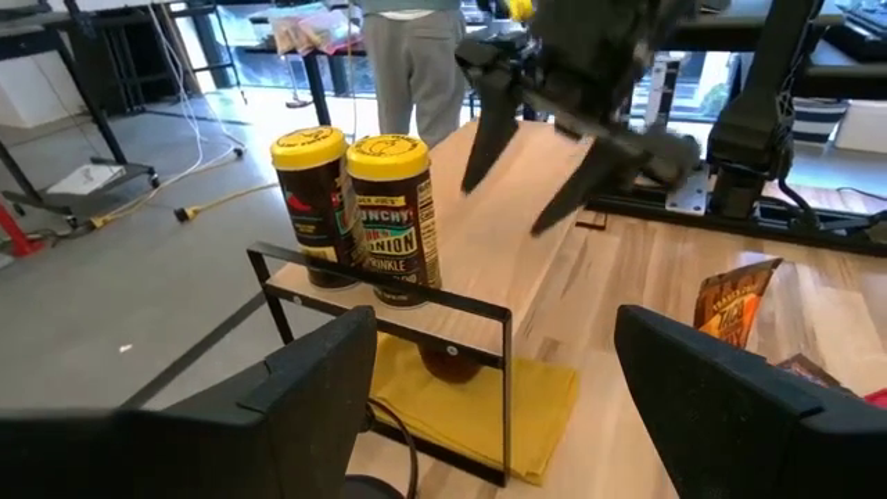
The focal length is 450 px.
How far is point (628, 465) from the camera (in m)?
0.359
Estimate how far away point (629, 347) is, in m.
0.099
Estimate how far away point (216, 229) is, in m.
2.262
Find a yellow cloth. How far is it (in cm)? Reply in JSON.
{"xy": [451, 413], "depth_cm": 40.2}
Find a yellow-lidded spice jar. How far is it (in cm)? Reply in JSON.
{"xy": [309, 150], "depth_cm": 27.2}
